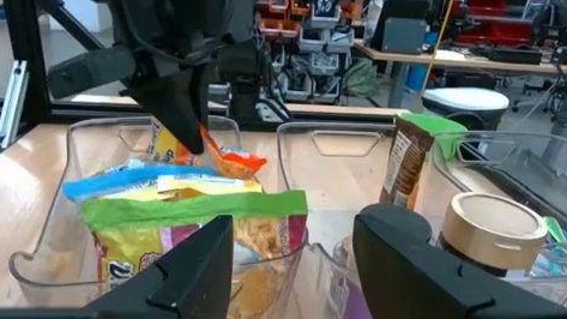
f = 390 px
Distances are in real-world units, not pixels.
Operator: What's the straight distance from the point at (303, 203) over to the point at (341, 37)? A rough figure will do. Tell me briefly.
Robot: Just about 217 cm.
Operator: Determine the distance from the point at (536, 151) to the point at (26, 150). A rough figure will do. Tell me briefly.
Robot: Around 321 cm, point to point.
Operator: Of the two, the point at (329, 121) and the point at (303, 203), which one is farther back? Tell me briefly.
Robot: I'd go with the point at (329, 121).
Operator: Depth estimate for the point at (26, 150), please. A rough figure will do. Tell me briefly.
Robot: The point at (26, 150) sits about 55 cm away.
Operator: quick q: the point at (138, 242) farther from cam than the point at (341, 37)?
Robot: nope
Operator: What is the depth value of the point at (432, 154)? A rough figure will do. Tell me briefly.
Robot: Depth: 38 cm.
